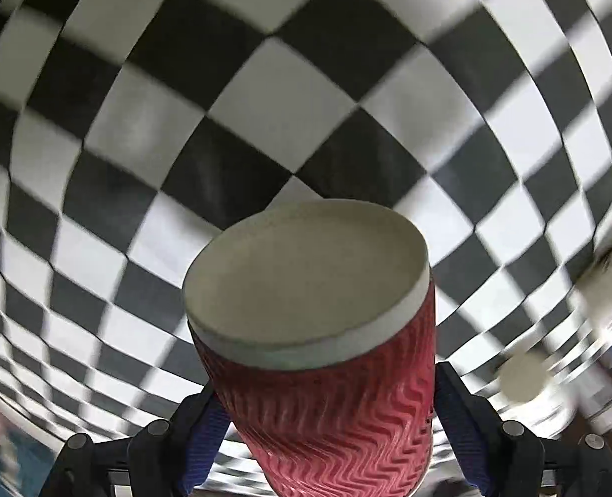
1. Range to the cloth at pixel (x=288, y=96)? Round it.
11 centimeters
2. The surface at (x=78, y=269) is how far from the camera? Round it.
15 centimeters
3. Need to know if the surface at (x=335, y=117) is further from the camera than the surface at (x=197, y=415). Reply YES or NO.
YES
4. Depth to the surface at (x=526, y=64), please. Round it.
10 centimeters
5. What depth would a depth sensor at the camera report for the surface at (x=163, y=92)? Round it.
11 centimeters
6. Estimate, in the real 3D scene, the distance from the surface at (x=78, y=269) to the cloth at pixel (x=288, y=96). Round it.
15 centimeters
